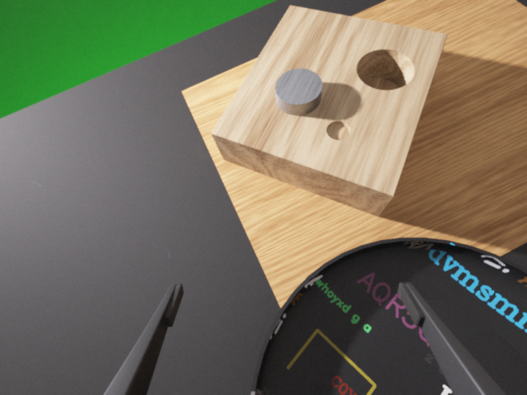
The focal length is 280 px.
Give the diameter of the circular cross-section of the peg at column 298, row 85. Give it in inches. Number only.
1.4

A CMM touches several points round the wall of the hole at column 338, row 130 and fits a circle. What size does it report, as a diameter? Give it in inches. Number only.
0.7

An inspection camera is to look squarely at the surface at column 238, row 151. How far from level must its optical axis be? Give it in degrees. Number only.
0

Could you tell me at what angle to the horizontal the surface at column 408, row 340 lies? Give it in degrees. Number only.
0

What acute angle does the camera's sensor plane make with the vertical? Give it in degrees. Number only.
66

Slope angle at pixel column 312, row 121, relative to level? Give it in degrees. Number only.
0

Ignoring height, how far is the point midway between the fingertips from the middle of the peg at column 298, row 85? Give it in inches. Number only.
5.6

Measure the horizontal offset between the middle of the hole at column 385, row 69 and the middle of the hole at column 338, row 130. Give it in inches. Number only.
2.7

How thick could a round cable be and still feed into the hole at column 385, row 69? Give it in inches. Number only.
1.7

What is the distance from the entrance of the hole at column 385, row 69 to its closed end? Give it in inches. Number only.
1.1

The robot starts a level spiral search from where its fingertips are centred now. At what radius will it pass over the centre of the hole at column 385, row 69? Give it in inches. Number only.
7.2

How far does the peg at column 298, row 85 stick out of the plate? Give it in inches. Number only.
0.5

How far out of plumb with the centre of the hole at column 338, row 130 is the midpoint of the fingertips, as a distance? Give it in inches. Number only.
4.6

